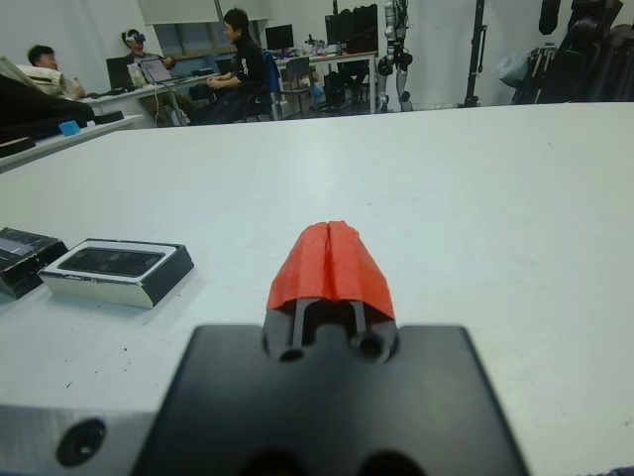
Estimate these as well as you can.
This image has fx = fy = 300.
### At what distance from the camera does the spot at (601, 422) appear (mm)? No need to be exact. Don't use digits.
one hundred eleven millimetres

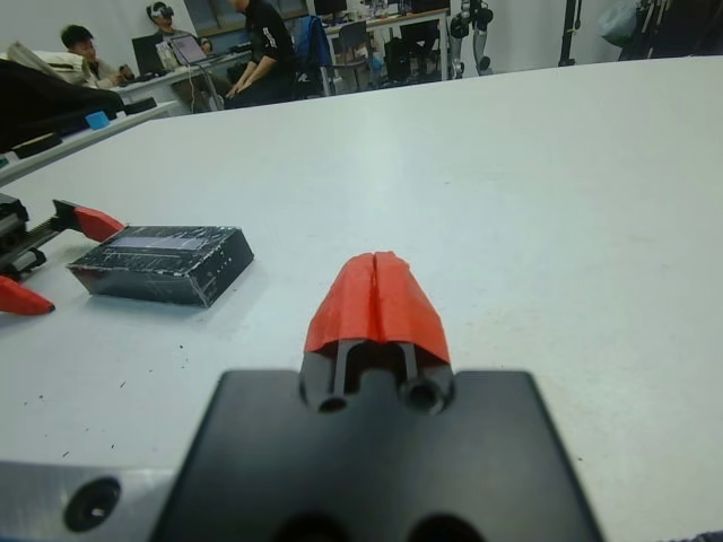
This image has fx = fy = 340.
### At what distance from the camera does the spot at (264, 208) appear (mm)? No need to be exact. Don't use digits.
three hundred twenty-four millimetres

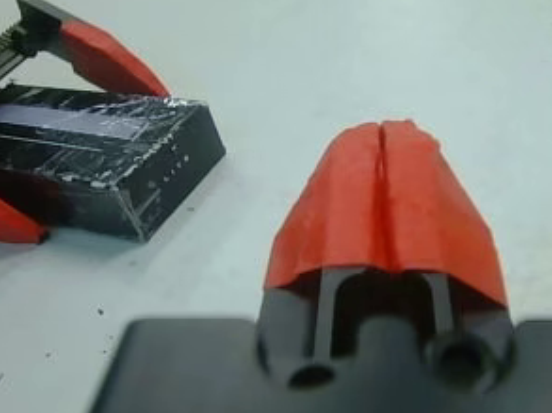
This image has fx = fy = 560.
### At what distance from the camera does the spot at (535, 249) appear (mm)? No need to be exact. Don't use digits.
one hundred fifty-six millimetres

